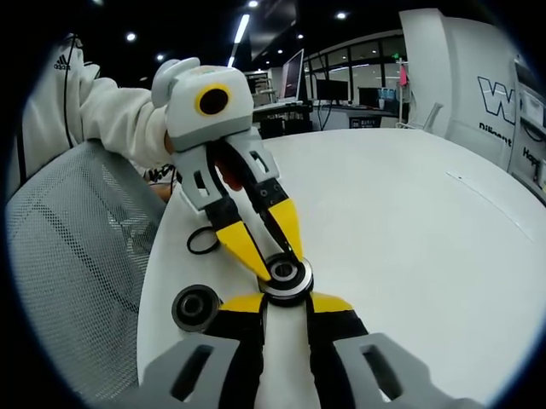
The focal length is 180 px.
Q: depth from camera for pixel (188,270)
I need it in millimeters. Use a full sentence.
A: The range from the camera to pixel (188,270) is 155 mm.
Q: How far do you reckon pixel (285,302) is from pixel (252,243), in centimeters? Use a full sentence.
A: The real-world distance between pixel (285,302) and pixel (252,243) is approximately 4.9 cm.
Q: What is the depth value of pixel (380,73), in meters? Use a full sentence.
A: The camera sees pixel (380,73) at a depth of 2.412 m.
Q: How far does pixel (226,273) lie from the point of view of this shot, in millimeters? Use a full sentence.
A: From the viewpoint of this photo, pixel (226,273) is 151 mm away.
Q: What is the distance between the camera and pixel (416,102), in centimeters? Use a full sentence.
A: The estimated depth of pixel (416,102) from the camera is 147.6 cm.
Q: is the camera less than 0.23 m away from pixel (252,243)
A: Yes
